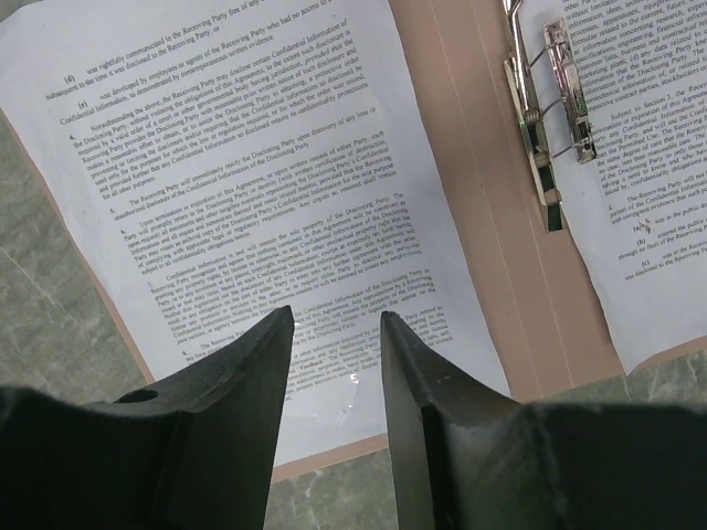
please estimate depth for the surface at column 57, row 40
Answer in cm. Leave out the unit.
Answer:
22.1
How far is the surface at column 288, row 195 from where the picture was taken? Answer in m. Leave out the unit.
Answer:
0.244
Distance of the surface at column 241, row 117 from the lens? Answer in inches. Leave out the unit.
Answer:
9.2
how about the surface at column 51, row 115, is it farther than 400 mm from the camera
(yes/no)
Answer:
no
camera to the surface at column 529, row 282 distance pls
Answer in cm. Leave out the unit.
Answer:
25.7
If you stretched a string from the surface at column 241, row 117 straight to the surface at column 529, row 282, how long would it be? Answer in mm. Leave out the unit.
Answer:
190
